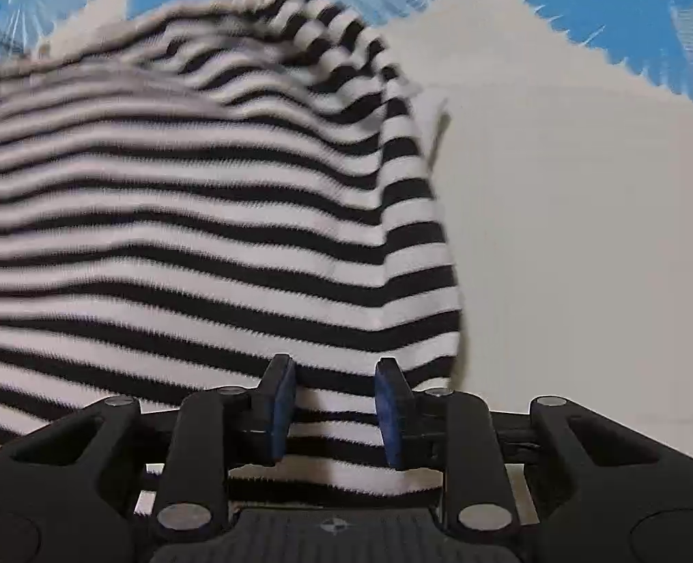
Is point 173,278 nearer than 14 inches to the camera or not? (yes/no)
Yes.
Distance of the blue-and-white patterned sheet at 647,235 from the lens (inches)? (Use "absent" if it's out of view.)
8.2 inches.
